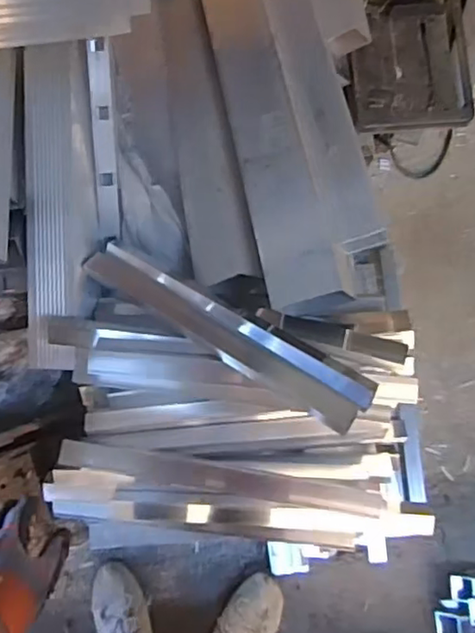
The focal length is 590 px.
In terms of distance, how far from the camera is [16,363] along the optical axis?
50.44 inches

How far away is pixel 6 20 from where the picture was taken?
68.9 cm

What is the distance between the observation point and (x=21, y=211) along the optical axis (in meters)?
1.053

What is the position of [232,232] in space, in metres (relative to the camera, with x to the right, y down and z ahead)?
(-0.010, -0.148, 1.012)

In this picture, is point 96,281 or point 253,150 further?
point 96,281

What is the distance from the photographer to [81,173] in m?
1.059

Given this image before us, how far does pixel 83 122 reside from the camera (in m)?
1.035

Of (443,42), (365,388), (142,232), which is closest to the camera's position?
(365,388)

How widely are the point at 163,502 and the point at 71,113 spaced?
2.663ft

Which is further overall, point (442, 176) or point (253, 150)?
point (442, 176)

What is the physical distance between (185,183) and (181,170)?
0.028 metres

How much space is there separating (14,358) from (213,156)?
2.047 feet

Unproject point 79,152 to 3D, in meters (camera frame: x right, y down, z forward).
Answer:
(-0.292, -0.304, 1.047)

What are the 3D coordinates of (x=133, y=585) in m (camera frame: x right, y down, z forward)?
(-0.201, 0.497, 1.214)

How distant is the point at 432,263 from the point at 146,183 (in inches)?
25.57

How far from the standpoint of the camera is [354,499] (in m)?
1.141

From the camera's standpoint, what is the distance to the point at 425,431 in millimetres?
1311

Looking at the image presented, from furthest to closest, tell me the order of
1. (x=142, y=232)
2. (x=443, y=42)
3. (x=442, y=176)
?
(x=442, y=176)
(x=443, y=42)
(x=142, y=232)

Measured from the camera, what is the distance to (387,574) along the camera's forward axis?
1.237 metres

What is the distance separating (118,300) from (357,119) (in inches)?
24.76

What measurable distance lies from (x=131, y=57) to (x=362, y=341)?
718mm

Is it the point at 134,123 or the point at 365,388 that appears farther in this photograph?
the point at 134,123

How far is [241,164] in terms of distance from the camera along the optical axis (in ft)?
3.246
